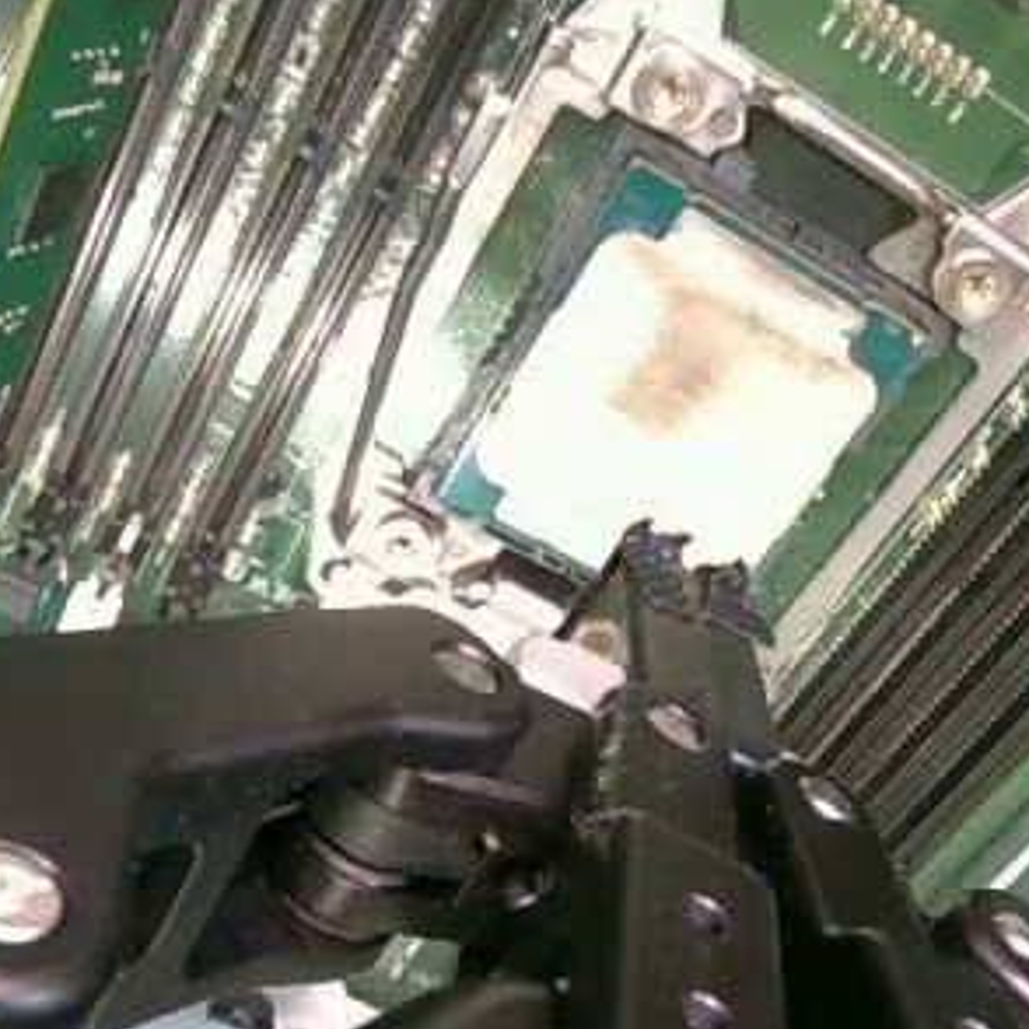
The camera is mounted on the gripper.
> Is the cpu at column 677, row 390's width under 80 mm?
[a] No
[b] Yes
b
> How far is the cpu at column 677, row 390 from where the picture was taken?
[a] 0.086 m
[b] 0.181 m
b
